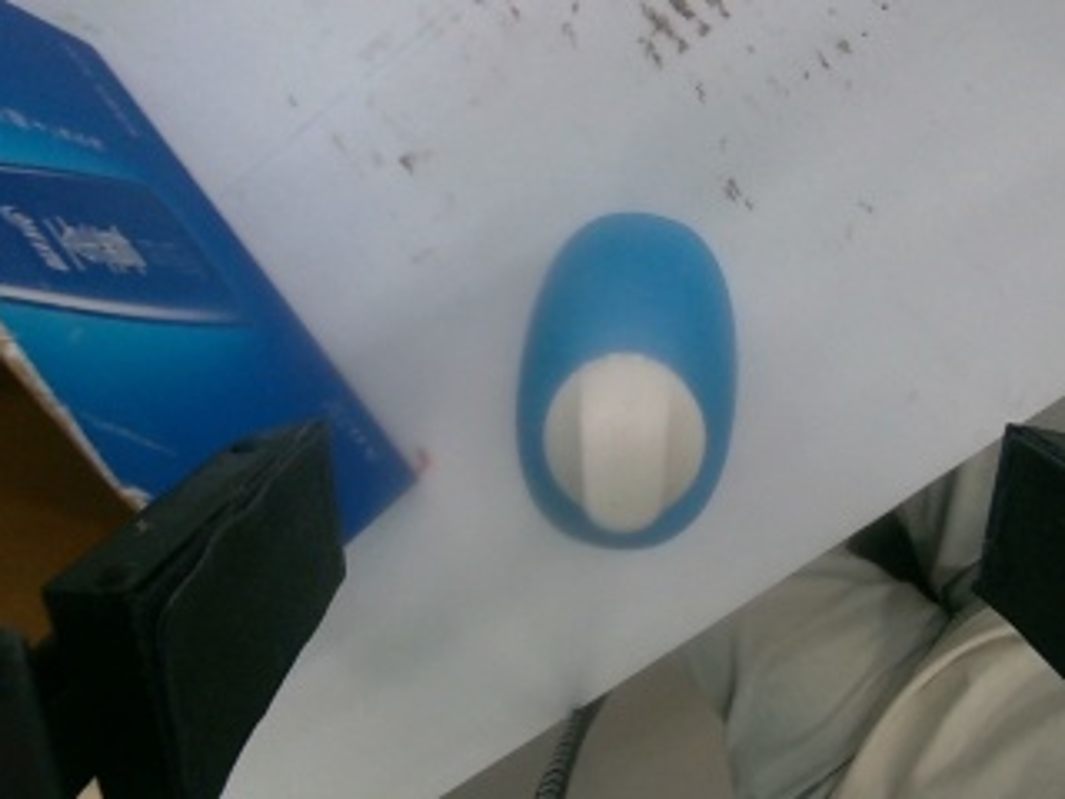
In the frame, the blue bottle relative to the cardboard box at pixel <78, 251> is on the right.
Toward the cardboard box at pixel <78, 251>, the white cap at pixel <627, 434> needs a camera-frame move of 164mm to the left, 52mm up and 81mm forward.
For the blue bottle versus the cardboard box at pixel <78, 251> in the camera frame, the vertical direction is down.
toward the blue bottle, the camera-relative depth direction for the cardboard box at pixel <78, 251>: closer
